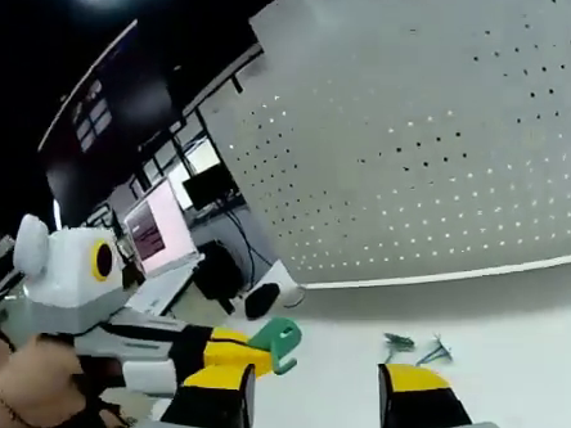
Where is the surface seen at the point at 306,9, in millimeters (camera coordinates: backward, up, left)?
(-2298, 2199, -157)

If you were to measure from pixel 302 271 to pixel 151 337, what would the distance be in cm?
38.3

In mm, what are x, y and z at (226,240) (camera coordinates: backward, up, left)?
(-2617, -258, 575)

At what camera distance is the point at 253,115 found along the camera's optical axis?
1.302 feet

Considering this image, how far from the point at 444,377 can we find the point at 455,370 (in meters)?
0.01

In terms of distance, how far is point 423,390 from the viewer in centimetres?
7.1

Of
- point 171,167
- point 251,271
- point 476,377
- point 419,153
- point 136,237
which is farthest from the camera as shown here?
point 171,167

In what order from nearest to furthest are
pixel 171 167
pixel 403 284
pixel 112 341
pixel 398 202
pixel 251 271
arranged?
pixel 112 341 → pixel 398 202 → pixel 403 284 → pixel 251 271 → pixel 171 167

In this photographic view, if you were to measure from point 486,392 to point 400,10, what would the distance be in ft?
1.33

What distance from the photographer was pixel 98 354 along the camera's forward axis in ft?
0.37

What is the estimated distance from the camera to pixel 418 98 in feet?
0.85

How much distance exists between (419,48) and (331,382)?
409mm

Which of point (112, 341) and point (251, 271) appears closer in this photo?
point (112, 341)

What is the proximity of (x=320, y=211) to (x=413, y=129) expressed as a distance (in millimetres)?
192

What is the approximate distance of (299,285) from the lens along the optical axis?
55.4 centimetres

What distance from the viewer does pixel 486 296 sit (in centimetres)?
26.9

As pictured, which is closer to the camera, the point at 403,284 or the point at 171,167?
the point at 403,284

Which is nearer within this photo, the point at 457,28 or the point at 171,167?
the point at 457,28

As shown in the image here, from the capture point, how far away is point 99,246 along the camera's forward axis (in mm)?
149

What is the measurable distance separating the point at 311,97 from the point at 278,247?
289 mm

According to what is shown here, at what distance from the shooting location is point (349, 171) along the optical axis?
357 mm

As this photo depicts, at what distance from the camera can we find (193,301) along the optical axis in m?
3.00

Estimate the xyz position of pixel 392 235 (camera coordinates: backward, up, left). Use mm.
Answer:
(-365, -30, -152)
